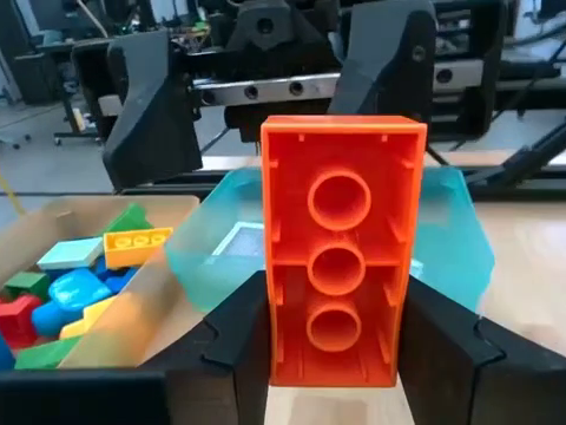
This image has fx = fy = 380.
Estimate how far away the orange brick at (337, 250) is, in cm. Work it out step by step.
True size: about 3.2 cm
Endpoints: (265, 250), (412, 252)
Size in pixels = sqrt((412 - 265)^2 + (252 - 250)^2) = 147 px
Distance = focal length * true size / size in pixels = 380 * 3.2 / 147 = 8.3 cm
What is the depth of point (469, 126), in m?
0.160
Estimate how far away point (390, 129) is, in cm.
7.5
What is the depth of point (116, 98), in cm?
18.2
